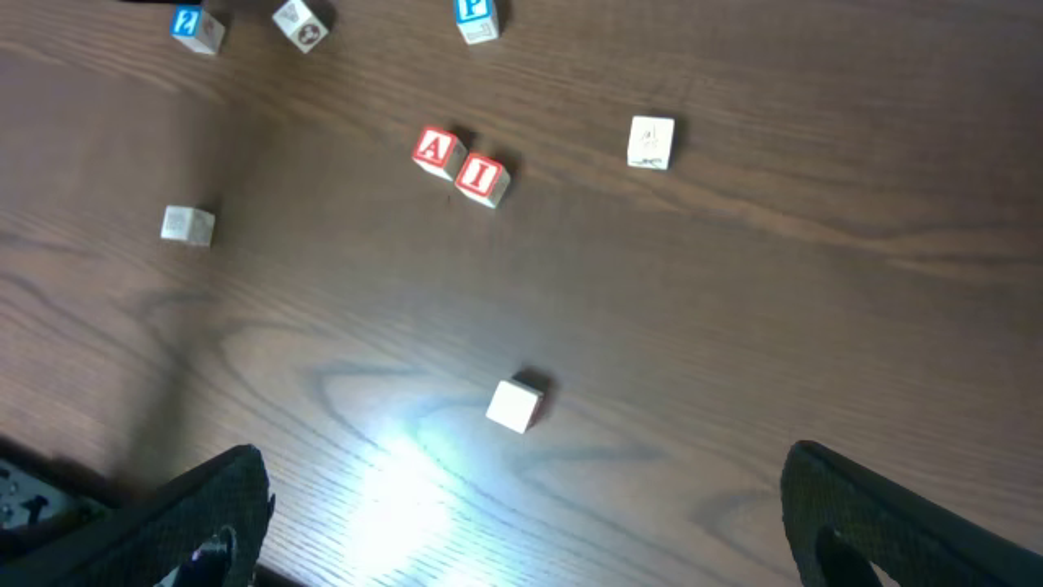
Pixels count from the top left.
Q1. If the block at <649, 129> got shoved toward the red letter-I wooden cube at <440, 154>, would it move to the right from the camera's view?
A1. no

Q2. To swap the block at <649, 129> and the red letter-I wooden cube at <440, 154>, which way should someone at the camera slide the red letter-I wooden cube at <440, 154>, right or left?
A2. right

